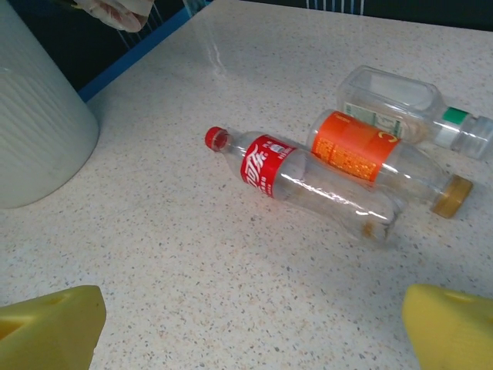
- If x runs from the photo's left edge rightward, is the red cap at pixel <216, 136>'s x minus the orange-label bottle at pixel <348, 144>'s x positive?
- No
- After swapping the positions of the red cap at pixel <216, 136> and the orange-label bottle at pixel <348, 144> in an editor, which side of the orange-label bottle at pixel <348, 144> is the red cap at pixel <216, 136> on, right or left?
- Right
